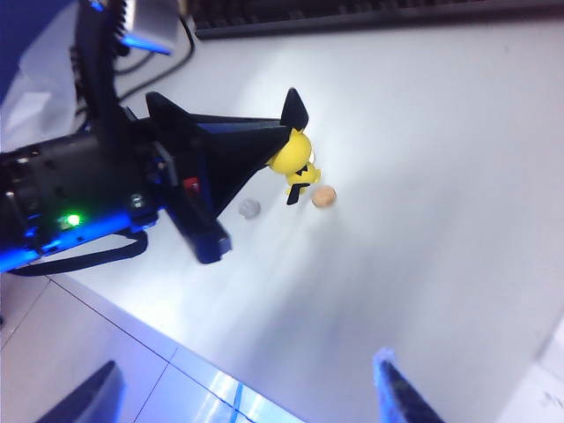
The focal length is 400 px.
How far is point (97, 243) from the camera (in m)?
0.378
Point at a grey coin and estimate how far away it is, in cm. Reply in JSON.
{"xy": [249, 208], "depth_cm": 34.1}
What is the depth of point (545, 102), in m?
0.301
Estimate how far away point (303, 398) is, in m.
0.261
